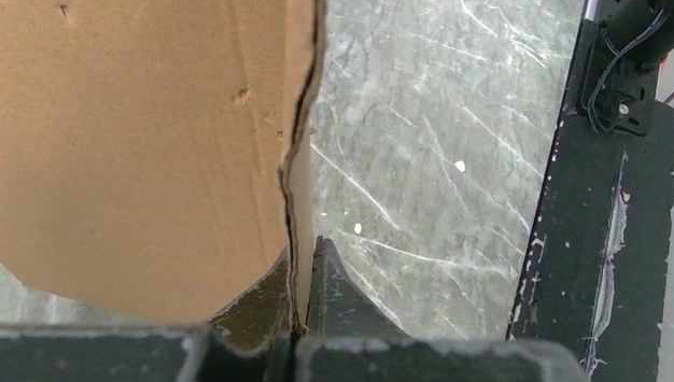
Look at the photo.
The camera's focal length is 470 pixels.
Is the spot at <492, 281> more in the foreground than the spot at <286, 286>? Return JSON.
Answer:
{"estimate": false}
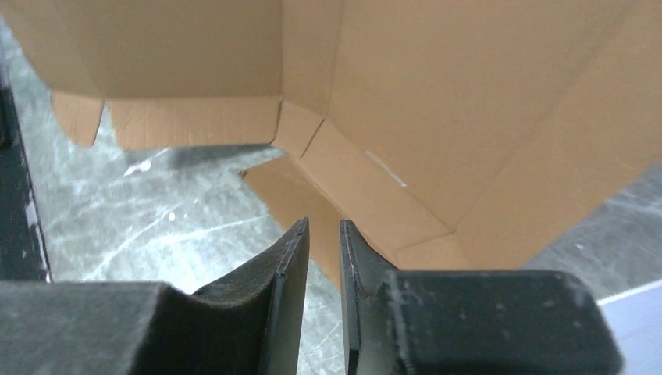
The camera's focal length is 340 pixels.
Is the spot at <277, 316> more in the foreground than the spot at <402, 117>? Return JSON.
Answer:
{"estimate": true}
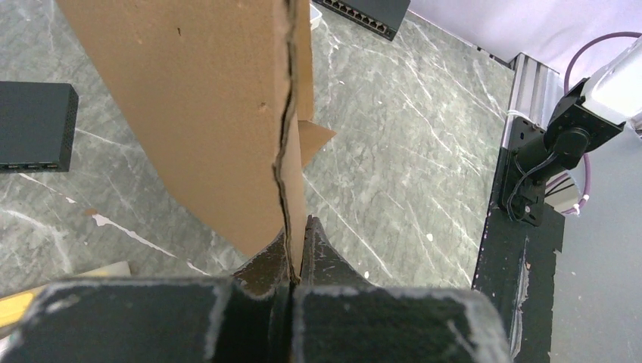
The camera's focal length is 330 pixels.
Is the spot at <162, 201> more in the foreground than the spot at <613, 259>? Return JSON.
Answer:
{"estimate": true}
